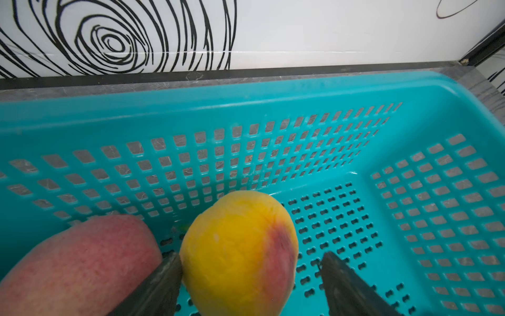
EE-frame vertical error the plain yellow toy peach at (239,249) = 1 cm up
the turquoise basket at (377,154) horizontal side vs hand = right
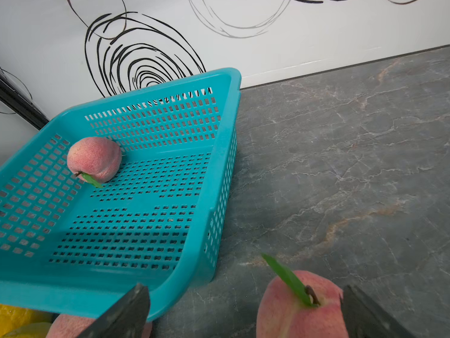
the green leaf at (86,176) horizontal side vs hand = left
